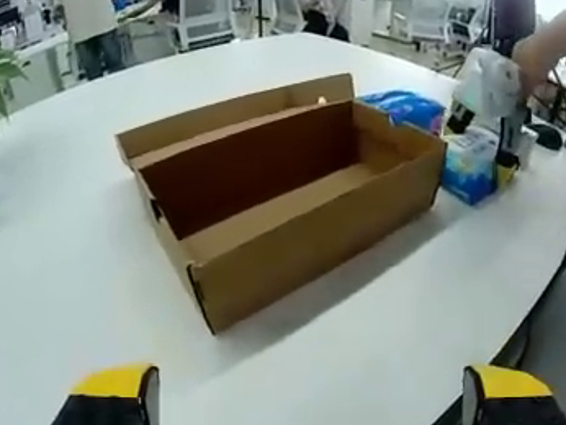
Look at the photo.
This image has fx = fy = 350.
The 3D distance between the surface at (308, 226) and the shoe box at (285, 190) comes to 16.5 cm.
The shoe box at (285, 190) lies at roughly 42.8 cm from the camera.
From the viewpoint of this photo, the surface at (399, 128) is 38.8 cm away.
Seen from the camera, the surface at (331, 61) lies at a depth of 90.3 cm.
